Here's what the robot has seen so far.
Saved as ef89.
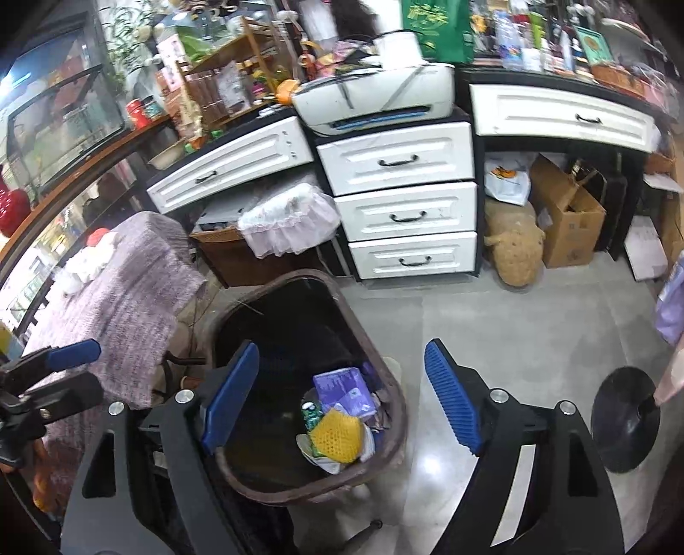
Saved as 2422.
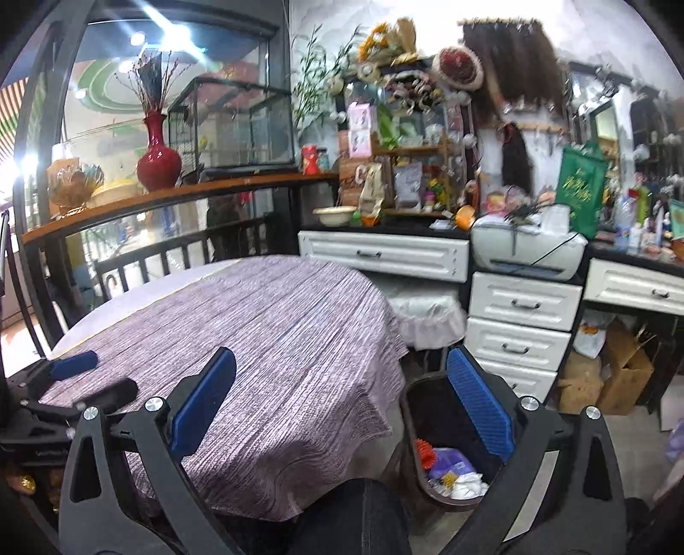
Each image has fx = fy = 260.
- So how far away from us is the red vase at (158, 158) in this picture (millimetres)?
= 858
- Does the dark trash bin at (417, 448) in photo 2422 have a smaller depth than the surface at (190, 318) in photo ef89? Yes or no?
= yes
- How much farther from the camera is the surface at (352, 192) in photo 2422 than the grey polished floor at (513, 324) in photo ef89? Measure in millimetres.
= 592
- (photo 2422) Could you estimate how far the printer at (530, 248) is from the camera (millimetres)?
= 681
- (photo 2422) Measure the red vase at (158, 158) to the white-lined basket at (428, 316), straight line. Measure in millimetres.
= 1326
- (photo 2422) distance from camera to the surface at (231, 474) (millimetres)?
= 170
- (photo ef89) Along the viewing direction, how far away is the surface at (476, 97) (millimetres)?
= 495
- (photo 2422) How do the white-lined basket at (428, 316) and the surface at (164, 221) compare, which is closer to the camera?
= white-lined basket at (428, 316)
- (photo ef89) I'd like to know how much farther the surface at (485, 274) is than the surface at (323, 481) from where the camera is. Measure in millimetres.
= 744
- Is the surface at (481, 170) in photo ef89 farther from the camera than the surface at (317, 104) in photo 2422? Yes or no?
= no
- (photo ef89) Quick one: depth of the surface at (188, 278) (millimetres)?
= 362
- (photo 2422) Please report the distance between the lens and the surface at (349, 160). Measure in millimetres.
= 1288
